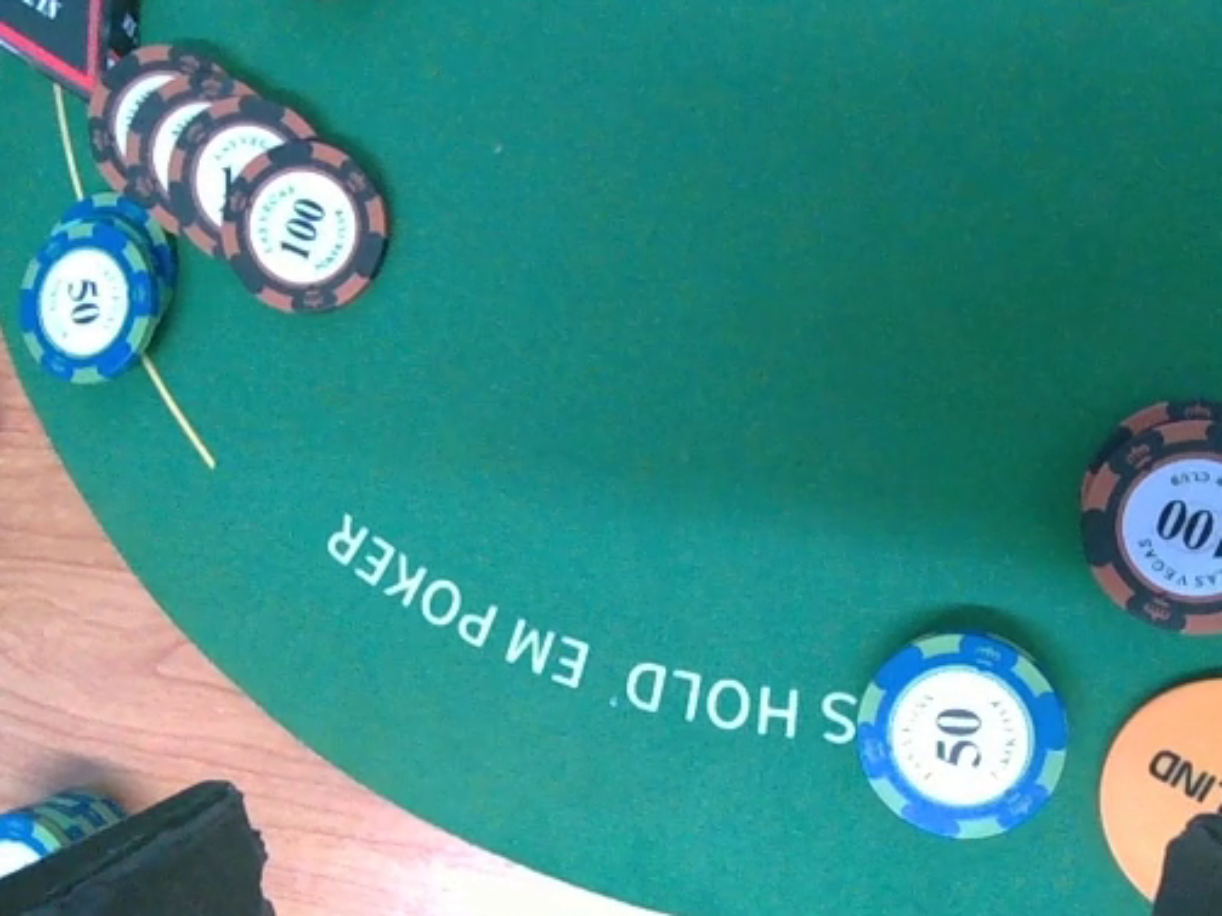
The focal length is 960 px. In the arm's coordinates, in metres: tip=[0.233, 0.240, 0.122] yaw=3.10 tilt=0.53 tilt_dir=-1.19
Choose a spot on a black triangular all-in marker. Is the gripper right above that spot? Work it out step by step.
Black triangular all-in marker: at (54, 1)
Going straight down, the gripper lands at: (839, 695)
Gap right in the image ≈ -0.197 m
Gap up in the image ≈ 0.167 m
Image right, in the arm's axes = (cos(yaw), sin(yaw)) = (cos(3.10), sin(3.10)) = (-0.999, 0.042)
Image up, in the arm's axes = (-sin(yaw), cos(yaw)) = (-0.042, -0.999)
Move = gap right × image right + gap up × image up = -0.197 × (-0.999, 0.042) + 0.167 × (-0.042, -0.999) = (0.190, -0.175) m
New position = tip + move = (0.233, 0.240) + (0.190, -0.175) = (0.423, 0.065) m
Distance to move = √(0.190² + (-0.175)²) = 0.258 m
Lined up (within 0.02 m)? 0.258 ≥ 0.02, so no
